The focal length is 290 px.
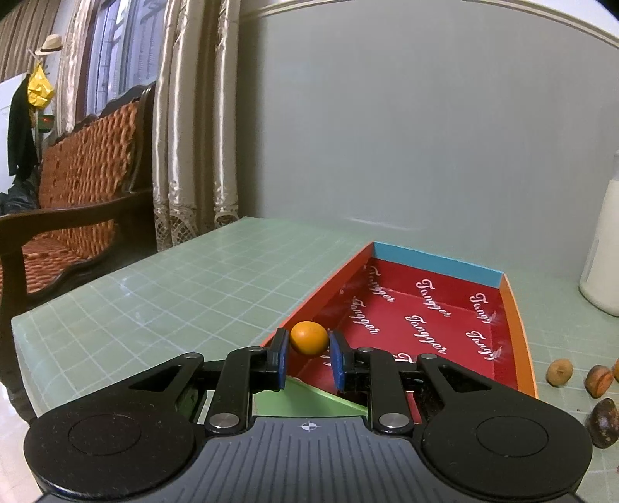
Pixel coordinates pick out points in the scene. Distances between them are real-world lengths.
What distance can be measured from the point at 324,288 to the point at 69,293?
33.7 cm

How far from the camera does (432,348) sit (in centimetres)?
24.4

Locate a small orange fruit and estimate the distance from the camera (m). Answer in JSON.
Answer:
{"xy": [308, 337], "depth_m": 0.134}

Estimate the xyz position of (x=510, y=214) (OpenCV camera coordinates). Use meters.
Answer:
(0.372, -0.098, 0.435)

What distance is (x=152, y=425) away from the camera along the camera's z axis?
0.05m

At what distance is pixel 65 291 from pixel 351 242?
0.68m

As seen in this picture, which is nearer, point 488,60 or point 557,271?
point 488,60

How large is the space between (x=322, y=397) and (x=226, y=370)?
0.205 ft

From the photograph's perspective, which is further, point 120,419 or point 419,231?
point 419,231

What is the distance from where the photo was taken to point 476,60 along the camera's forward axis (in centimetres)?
36.2

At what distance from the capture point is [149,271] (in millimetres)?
365

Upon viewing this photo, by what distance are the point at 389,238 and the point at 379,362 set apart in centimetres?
50.4

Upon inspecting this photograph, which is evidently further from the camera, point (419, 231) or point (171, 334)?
point (419, 231)

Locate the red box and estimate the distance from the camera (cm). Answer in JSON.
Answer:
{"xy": [426, 310], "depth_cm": 30.6}

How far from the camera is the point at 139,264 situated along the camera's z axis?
38.1 cm

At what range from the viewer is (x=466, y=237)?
0.49 m

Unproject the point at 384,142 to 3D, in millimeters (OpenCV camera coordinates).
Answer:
(146, -241, 510)

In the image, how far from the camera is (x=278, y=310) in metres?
0.30

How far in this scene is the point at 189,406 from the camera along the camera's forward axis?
0.236ft
